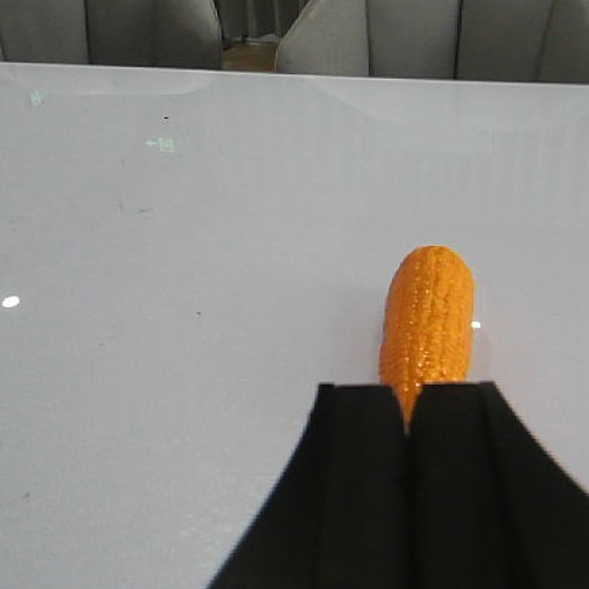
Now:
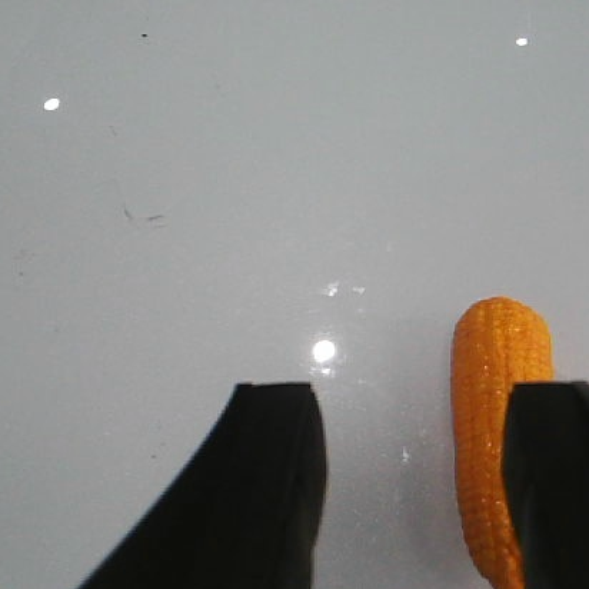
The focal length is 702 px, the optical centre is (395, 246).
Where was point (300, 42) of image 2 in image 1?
[296, 135]
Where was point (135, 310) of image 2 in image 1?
[110, 259]
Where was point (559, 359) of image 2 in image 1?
[481, 320]
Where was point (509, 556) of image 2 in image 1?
[420, 388]
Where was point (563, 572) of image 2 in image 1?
on the gripper
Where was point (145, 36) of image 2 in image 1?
[166, 118]
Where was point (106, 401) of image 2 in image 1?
[67, 307]
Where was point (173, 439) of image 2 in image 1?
[123, 336]
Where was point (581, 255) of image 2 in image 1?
[507, 265]
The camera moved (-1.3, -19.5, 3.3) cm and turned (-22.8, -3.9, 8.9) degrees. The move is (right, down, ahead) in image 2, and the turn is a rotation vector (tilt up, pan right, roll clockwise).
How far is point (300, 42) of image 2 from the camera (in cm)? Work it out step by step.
Match in image 1: (296, 135)
Lens distortion: small
Corrected for the turn = (296, 135) rotated by (22.8, 3.9, -8.9) degrees = (291, -168)
Parallax in y = -168 - 42 = -210 px
Pixels from centre = -168 - 246 = -414 px
Depth = (focal length × move down - pixels from centre × move ahead) / parallax = (702 × (-19.5) - (-414) × 3.3) / (-210) = (-13689 - (-1366.2)) / (-210) = -12322.8 / (-210) = 58.7 cm
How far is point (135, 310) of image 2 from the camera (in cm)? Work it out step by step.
Match in image 1: (110, 259)
Lens distortion: small
Corrected for the turn = (110, 259) rotated by (22.8, 3.9, -8.9) degrees = (132, 15)
Parallax in y = 15 - 310 = -295 px
Pixels from centre = 15 - 246 = -231 px
Depth = (focal length × move down - pixels from centre × move ahead) / parallax = (702 × (-19.5) - (-231) × 3.3) / (-295) = (-13689 - (-762.3)) / (-295) = -12926.7 / (-295) = 43.8 cm
